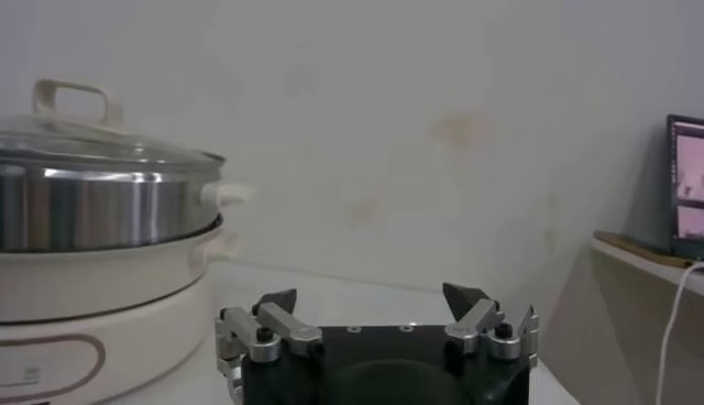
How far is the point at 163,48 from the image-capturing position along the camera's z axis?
25.86 inches

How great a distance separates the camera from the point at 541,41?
635 millimetres

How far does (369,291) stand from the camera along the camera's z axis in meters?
0.677

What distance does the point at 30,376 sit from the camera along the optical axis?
278 millimetres

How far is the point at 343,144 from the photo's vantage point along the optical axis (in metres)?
0.677

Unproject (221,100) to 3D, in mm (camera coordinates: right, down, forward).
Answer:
(-247, -201, 671)

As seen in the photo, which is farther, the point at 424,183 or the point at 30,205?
the point at 424,183

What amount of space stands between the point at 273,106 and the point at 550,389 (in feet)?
2.001

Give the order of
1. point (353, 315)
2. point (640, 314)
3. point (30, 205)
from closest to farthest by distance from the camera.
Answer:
point (30, 205) → point (353, 315) → point (640, 314)

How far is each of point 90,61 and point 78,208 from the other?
55.2 centimetres

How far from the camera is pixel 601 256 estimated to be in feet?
2.299

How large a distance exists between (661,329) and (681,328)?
36 millimetres

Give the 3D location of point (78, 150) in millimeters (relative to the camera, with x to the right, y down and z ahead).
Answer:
(-212, -45, 276)

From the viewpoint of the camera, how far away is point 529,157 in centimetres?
67.3

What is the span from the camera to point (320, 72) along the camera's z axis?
655mm

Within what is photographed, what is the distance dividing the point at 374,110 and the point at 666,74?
1.713 feet

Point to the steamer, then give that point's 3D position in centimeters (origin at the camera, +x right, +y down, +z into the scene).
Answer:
(100, 216), at (-20.0, 0.5, 28.2)

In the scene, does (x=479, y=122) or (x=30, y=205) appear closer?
(x=30, y=205)
